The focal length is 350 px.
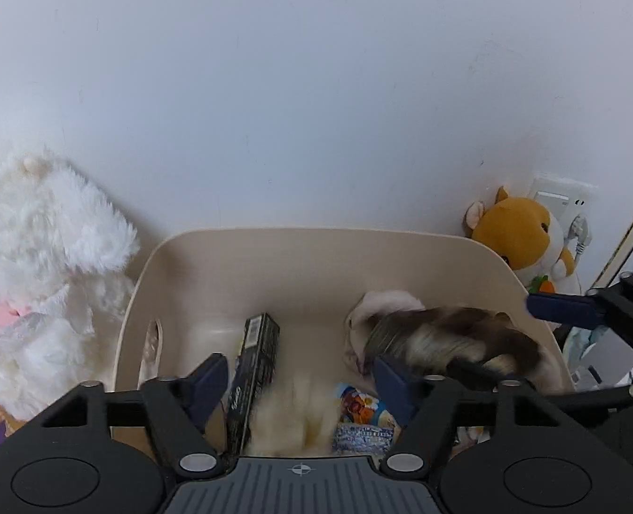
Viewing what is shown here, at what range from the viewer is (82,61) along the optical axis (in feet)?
0.457

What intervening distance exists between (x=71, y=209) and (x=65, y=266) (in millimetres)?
33

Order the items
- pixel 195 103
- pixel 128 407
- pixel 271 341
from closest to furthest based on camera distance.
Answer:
pixel 128 407
pixel 195 103
pixel 271 341

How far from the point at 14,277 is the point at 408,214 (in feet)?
1.018

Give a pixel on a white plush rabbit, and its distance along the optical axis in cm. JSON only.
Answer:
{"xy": [30, 270], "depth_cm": 14.8}

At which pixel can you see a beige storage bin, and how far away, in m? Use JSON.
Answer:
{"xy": [303, 256], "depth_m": 0.279}

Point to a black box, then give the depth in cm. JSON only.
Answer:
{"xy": [255, 369], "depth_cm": 26.6}

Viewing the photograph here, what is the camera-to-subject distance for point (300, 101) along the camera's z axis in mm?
230

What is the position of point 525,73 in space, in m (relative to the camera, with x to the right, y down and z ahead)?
(0.184, -0.165, 0.237)

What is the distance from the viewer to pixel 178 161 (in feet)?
0.713

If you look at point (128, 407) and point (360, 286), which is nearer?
point (128, 407)

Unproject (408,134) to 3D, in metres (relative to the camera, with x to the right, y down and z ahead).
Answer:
(0.073, -0.098, 0.263)

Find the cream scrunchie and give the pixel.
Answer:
(291, 420)

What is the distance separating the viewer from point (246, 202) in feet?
0.891

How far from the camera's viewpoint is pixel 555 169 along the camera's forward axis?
0.317 m

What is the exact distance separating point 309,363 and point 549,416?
24.5 cm

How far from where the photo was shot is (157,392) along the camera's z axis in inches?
3.33

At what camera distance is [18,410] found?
0.184 m

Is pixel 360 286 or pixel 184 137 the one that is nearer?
pixel 184 137

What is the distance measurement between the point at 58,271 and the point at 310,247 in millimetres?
183

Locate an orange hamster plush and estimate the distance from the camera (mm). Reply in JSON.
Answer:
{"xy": [519, 237], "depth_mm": 278}

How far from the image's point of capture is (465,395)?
0.087 metres
